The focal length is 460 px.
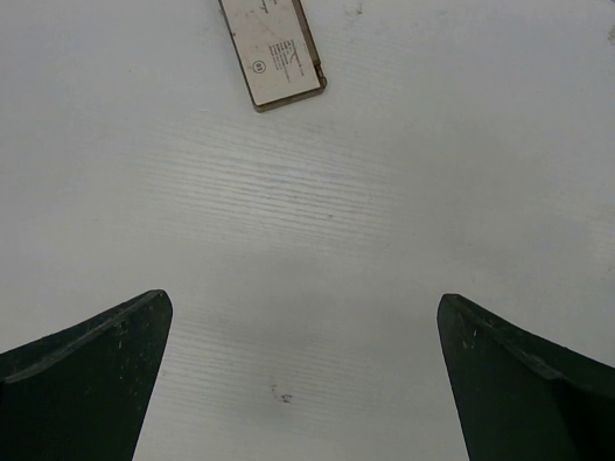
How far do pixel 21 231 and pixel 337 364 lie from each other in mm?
229

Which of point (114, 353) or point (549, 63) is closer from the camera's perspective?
point (114, 353)

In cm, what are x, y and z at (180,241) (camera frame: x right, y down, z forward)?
(-8.5, 0.7, 30.9)

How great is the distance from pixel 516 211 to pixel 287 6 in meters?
0.212

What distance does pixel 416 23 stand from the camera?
322 millimetres

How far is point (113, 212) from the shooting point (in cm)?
30.7

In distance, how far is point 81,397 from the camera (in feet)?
0.312

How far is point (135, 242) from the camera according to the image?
30.8 centimetres

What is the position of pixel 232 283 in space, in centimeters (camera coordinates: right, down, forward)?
(-5.0, 3.6, 31.0)

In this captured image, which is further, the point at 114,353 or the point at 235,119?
the point at 235,119

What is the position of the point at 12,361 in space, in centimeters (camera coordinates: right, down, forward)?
(-5.7, 2.5, 8.8)

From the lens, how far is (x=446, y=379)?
31.7 cm

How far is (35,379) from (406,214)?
268mm

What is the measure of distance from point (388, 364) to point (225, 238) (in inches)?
5.61

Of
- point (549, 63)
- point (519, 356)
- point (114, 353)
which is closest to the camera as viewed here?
point (519, 356)

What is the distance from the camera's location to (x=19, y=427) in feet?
0.250

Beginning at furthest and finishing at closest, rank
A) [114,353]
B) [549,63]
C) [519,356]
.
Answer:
1. [549,63]
2. [114,353]
3. [519,356]

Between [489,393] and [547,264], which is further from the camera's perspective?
[547,264]

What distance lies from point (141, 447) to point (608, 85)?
41.9 centimetres

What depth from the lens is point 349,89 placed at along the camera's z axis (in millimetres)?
318

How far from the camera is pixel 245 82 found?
313 mm

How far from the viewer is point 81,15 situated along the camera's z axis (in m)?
0.310

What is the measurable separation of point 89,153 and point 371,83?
197 millimetres
